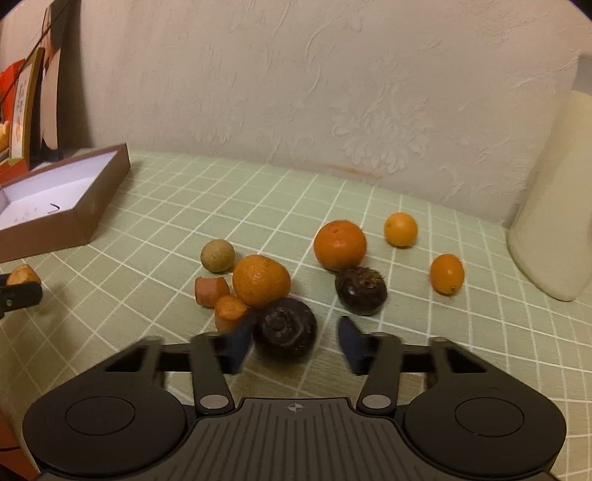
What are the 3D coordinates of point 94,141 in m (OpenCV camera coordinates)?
(-0.501, -0.285, 0.511)

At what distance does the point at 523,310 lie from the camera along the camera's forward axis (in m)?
0.195

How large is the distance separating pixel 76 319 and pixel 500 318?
0.358 meters

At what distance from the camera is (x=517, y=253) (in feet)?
0.790

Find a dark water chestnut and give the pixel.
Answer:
(285, 328)

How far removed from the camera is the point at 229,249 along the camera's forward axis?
0.213 m

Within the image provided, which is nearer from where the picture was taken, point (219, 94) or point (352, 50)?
point (352, 50)

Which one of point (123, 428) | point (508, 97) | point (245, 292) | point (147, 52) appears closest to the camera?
point (123, 428)

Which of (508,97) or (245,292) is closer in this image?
(245,292)

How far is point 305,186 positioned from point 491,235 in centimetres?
24.4

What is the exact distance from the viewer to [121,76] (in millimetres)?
380

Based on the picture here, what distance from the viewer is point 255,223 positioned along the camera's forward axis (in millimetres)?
274

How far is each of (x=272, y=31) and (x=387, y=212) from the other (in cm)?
28.4

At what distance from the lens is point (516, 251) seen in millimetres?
242

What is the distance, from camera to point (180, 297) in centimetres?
19.8

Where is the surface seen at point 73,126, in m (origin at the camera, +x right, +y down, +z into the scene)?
(-0.599, -0.349, 0.503)

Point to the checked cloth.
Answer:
(407,333)

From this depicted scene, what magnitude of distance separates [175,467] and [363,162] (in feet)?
1.248

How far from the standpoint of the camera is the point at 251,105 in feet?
1.179
